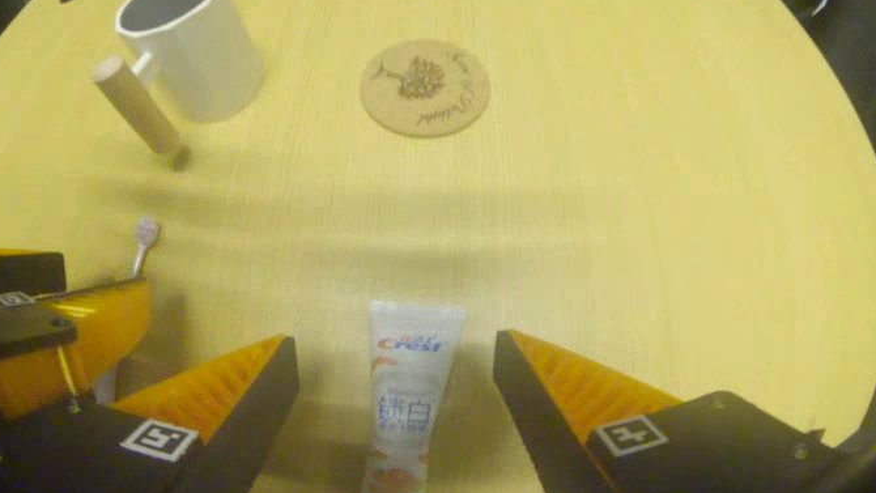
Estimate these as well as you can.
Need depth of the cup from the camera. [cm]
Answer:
Approximately 19.9 cm.
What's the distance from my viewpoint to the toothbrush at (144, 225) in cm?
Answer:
23.6 cm or so.
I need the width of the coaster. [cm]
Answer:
Looks like 8.8 cm.
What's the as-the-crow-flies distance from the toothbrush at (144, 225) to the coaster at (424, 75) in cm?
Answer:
Looks like 21.8 cm.
